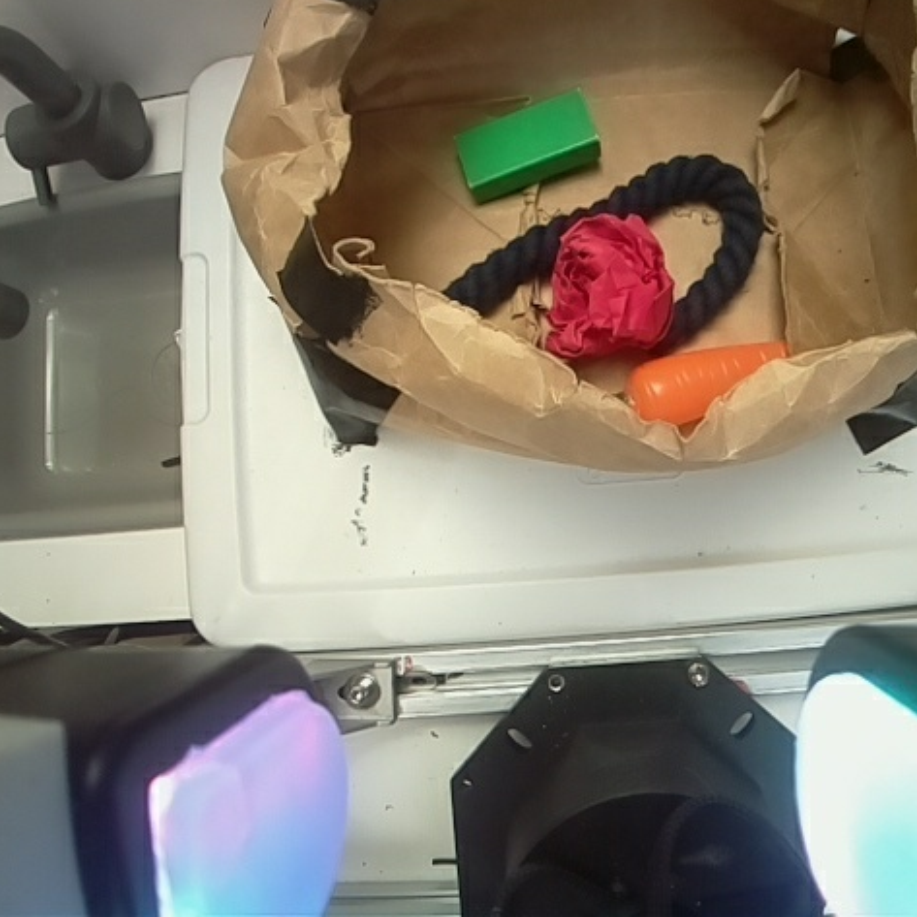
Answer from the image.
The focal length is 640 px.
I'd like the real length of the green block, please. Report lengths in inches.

2.5 in

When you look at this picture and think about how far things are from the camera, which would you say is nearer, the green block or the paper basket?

the paper basket

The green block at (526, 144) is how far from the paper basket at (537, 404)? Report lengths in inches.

6.9 in

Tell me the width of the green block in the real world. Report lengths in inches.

1.3 in

